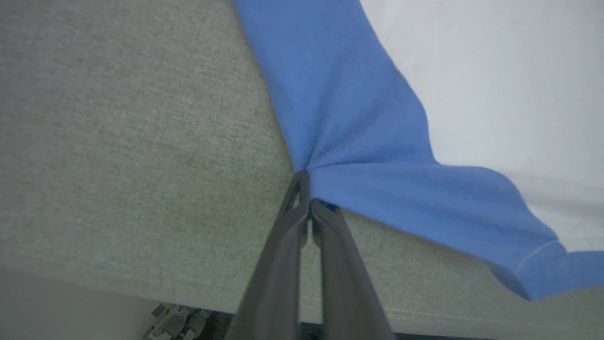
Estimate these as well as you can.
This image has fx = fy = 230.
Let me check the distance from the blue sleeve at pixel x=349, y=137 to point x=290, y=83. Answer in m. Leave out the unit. 0.043
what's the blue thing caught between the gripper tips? it's a piece of soft blue fabric that looks like the sleeve of a garment.
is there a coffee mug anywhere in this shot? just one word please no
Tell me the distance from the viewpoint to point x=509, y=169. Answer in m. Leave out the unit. 0.150
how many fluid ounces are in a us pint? 16 us fluid ounces
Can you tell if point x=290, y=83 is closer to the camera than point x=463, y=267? Yes
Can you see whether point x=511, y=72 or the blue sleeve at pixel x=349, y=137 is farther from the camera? point x=511, y=72
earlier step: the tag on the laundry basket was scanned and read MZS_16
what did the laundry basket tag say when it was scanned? the laundry basket tag read MZS_16.
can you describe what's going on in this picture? a dark two-fingered gripper is pinching a blue and white piece of cloth, which looks like a garment. the cloth is lying on a greyish-green textured surface. past the edge of that surface, at the bottom, there's a paler area with some dark clutter.
